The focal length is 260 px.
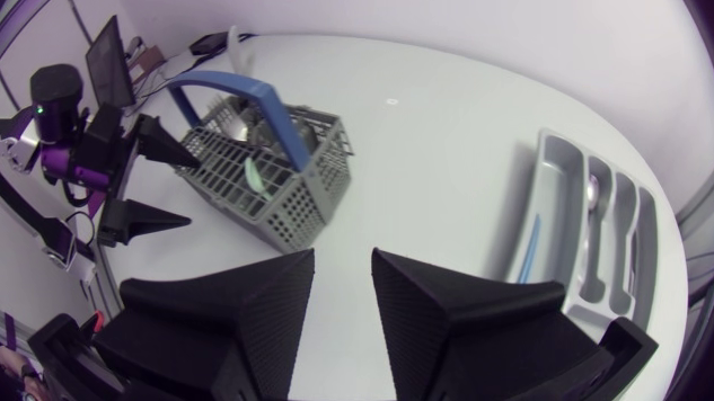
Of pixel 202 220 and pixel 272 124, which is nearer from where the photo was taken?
pixel 272 124

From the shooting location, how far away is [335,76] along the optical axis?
538 millimetres

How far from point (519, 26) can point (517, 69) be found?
4.62 inches

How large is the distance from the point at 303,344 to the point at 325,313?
4.6 centimetres

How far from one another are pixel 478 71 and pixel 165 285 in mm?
635

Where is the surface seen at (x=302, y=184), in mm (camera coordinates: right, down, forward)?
(-54, -16, 253)

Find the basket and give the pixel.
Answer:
(267, 184)

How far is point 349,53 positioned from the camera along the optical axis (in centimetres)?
59.7

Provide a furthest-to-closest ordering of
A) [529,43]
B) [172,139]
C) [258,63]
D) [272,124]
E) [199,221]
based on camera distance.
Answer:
1. [258,63]
2. [529,43]
3. [199,221]
4. [172,139]
5. [272,124]

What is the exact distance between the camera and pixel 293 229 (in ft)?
0.910

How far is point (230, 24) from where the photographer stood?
0.848 metres

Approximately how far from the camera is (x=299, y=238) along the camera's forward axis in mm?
298

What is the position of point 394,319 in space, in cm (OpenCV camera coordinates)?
(1.2, 3.9, 7.6)

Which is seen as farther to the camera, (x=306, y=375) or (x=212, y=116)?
(x=212, y=116)

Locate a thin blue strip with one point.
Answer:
(530,248)

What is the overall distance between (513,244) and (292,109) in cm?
33.2

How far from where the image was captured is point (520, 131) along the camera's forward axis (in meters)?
0.381

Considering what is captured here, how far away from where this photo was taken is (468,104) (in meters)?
0.431

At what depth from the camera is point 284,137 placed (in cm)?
20.5
